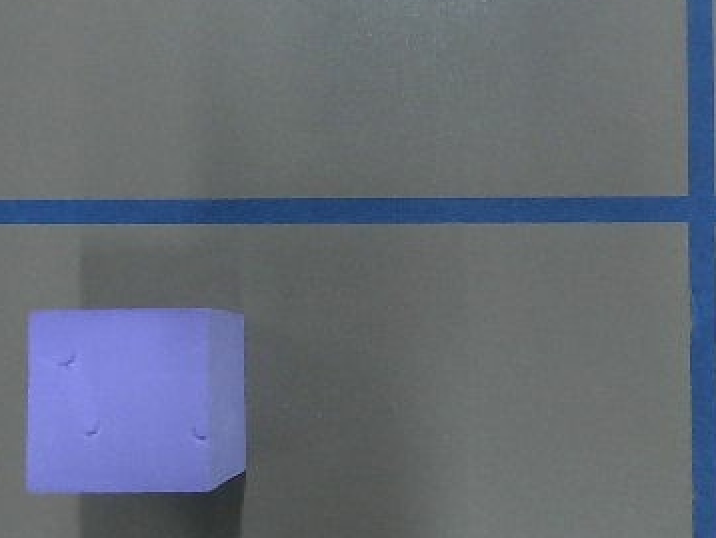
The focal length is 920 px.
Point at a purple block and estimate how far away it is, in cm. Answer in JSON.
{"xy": [135, 389], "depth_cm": 30.3}
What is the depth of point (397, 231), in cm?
36.2
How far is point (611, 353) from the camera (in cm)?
35.4
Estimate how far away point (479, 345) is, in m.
0.357
